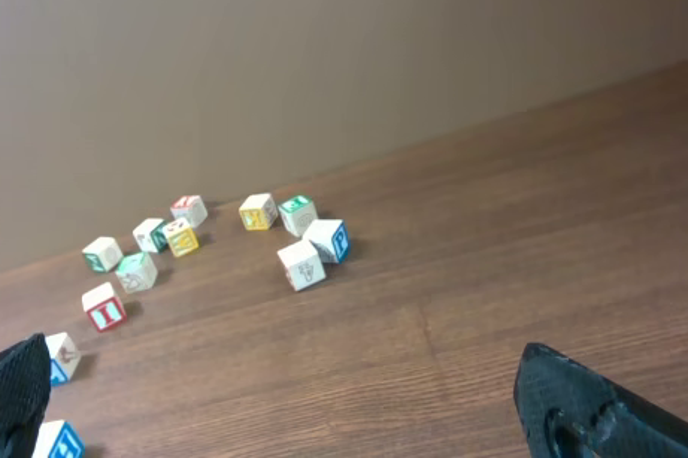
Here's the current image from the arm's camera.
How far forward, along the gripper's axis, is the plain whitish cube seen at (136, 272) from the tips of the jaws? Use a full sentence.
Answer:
Depth-wise, along the approach, the plain whitish cube seen at (136, 272) lies in front of the fingers by 34.9 centimetres.
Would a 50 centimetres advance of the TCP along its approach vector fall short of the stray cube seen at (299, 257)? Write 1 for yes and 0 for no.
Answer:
0
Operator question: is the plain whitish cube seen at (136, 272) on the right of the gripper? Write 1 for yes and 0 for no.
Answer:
0
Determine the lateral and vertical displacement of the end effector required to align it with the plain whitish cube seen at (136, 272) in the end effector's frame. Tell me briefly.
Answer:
Go 15.5 centimetres left and 21.7 centimetres down.
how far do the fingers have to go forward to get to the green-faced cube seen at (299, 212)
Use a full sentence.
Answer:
To be level with the green-faced cube seen at (299, 212), the gripper must still advance 37.5 centimetres.
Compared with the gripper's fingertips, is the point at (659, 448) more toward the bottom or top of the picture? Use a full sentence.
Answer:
The point at (659, 448) is closer to the bottom edge than the gripper's fingertips.
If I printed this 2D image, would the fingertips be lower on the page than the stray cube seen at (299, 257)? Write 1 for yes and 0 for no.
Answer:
1.
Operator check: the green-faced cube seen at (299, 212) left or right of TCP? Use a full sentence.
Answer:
The green-faced cube seen at (299, 212) is positioned to the gripper's right.
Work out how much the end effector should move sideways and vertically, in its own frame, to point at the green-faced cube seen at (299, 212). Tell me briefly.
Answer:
You'd move 1.4 centimetres right and 16.0 centimetres down.
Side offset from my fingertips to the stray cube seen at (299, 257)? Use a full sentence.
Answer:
Lining my fingers up with the stray cube seen at (299, 257) takes a sideways move of 1.2 centimetres right.
